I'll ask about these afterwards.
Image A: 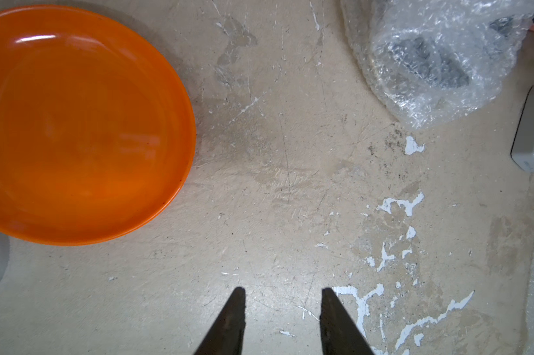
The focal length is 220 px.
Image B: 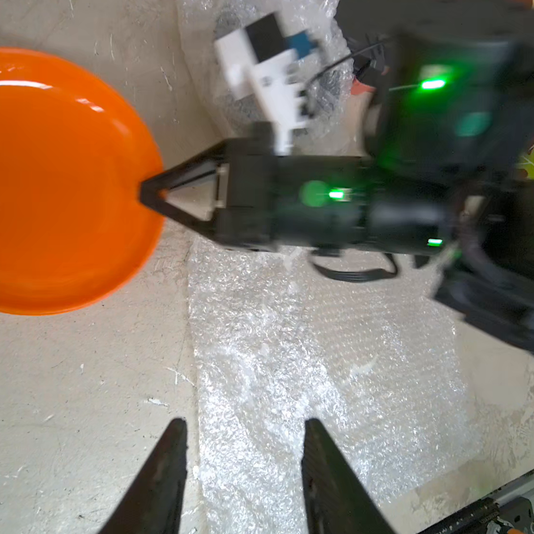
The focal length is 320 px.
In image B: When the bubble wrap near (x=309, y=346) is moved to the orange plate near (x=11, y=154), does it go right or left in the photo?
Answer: Left
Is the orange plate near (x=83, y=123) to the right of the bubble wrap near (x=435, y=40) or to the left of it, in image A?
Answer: Left
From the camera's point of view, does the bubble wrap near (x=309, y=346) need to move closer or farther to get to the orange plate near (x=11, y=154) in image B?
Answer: Closer
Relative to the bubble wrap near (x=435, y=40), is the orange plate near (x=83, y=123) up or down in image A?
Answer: Down
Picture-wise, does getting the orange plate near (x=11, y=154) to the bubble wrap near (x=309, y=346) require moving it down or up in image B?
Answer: Down
